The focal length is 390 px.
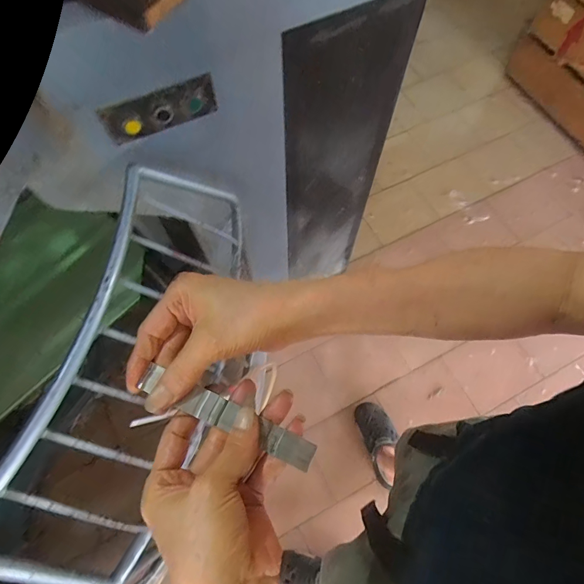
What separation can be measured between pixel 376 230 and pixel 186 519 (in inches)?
62.04

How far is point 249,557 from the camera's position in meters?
0.225

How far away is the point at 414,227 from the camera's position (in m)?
1.696

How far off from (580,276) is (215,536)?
0.323 metres

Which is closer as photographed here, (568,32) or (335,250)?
(335,250)

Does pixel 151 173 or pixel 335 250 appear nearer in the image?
pixel 151 173

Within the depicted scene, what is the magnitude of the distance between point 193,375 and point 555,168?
2172 millimetres

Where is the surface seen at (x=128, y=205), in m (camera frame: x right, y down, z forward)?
(-0.237, -0.125, 0.560)

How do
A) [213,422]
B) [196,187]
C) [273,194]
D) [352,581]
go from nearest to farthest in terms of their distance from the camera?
[213,422]
[352,581]
[196,187]
[273,194]

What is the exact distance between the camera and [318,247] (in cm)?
125.4

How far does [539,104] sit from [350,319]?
2.262m

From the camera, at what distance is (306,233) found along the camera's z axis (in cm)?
113.9

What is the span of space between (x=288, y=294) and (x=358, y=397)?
124.0 centimetres

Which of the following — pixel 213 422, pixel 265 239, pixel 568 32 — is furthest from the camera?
pixel 568 32

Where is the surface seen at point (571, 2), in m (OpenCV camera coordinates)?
(1.157, -1.201, 1.607)

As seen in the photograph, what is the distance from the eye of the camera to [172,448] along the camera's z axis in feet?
0.898

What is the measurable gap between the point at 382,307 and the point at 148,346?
184mm

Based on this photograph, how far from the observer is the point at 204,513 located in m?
0.225

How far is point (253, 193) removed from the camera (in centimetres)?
86.2

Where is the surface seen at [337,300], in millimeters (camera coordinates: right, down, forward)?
(35, 6, 295)

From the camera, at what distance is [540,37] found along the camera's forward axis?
1779 mm

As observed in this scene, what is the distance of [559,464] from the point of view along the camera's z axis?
1.077 ft

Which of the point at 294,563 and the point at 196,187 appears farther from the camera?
the point at 294,563
